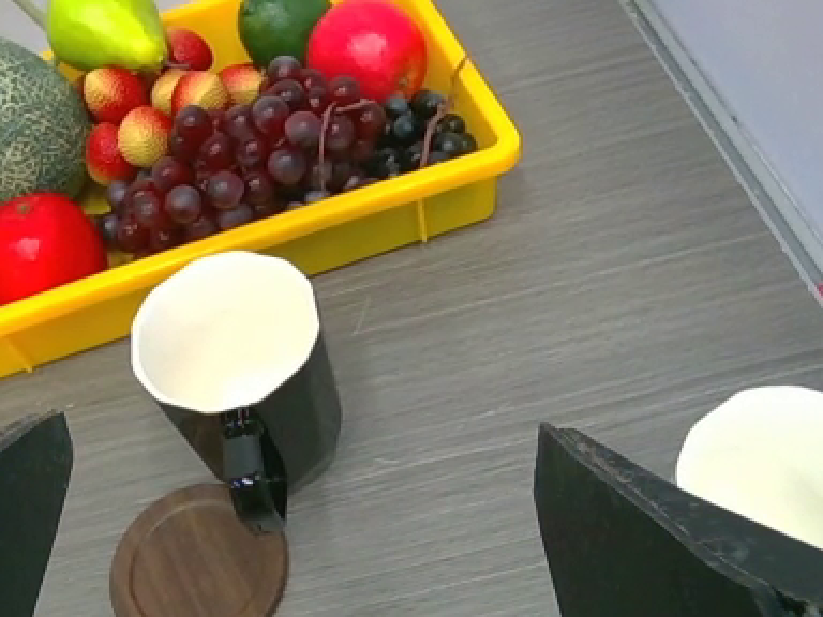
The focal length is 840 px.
Distance from the end of the fingers to the black mug, please. I need it in cm. No need to be exact. Reply in plain English.
The separation between the fingertips and the black mug measures 22 centimetres.
How much does the wrist need to advance for the fingertips to be even with the wooden coaster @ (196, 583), in cm? No need to be exact. Reply in plain English.
Projected onto the approach axis, the distance from the fingertips to the wooden coaster comes to 9 centimetres.
Tell me the sideways offset of the wooden coaster relative to the end effector. I need it in cm. No need to be exact. Reply in plain English.
The arm's lateral step to align the jaws with the wooden coaster is 5 centimetres left.
